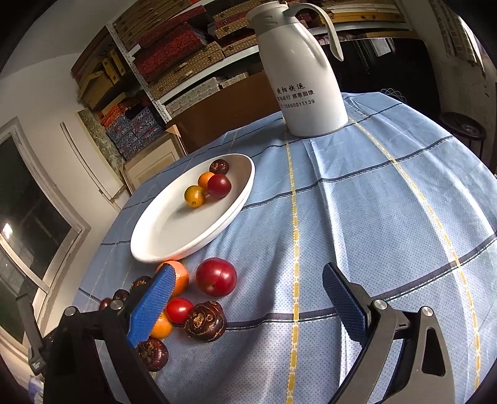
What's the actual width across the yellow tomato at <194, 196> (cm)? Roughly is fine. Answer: 4 centimetres
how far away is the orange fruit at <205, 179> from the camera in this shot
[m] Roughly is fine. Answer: 0.33 metres
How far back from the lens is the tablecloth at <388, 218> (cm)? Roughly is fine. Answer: 16 centimetres
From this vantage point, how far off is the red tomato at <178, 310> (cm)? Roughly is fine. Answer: 16 centimetres
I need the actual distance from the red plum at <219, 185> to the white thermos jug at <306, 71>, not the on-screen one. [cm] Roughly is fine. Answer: 26 centimetres
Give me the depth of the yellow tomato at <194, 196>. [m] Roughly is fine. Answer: 0.31 metres
